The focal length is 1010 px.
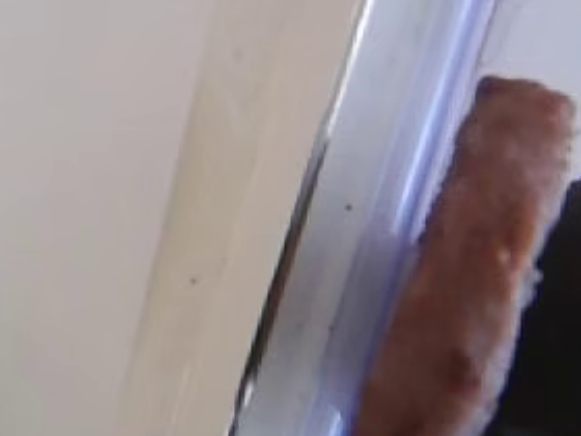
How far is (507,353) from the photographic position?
0.133 m

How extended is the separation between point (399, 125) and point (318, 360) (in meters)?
0.054

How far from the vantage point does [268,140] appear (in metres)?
0.218

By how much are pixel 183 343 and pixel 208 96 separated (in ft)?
0.176

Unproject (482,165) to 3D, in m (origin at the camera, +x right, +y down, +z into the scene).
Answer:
(0.026, -0.007, 0.144)

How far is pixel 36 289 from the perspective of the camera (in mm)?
215

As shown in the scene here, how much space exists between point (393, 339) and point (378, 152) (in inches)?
3.65

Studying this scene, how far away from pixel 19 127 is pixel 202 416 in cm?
7.4

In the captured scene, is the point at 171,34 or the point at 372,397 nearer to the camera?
the point at 372,397

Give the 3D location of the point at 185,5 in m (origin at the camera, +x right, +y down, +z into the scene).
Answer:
(-0.022, -0.044, 0.214)

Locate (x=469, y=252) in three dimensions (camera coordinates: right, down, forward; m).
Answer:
(0.023, 0.005, 0.135)

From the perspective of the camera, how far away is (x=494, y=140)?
14.7cm

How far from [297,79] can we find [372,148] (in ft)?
0.073

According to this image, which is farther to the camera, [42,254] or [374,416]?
[42,254]

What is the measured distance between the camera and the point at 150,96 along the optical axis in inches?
8.44

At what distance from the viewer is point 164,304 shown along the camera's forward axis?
0.218 m

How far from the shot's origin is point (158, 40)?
0.701 feet

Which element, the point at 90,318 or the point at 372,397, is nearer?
the point at 372,397

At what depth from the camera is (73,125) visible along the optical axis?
0.213 meters

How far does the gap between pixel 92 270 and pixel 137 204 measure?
0.018 meters

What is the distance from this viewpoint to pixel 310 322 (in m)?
0.225
